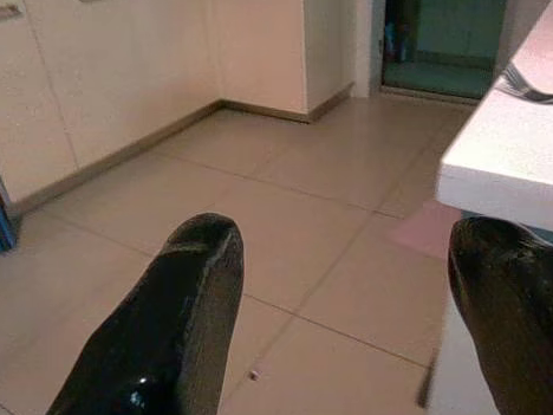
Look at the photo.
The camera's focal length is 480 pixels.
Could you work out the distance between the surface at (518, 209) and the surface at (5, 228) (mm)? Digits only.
1567
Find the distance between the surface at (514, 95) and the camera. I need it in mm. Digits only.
404
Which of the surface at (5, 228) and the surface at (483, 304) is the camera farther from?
surface at (5, 228)
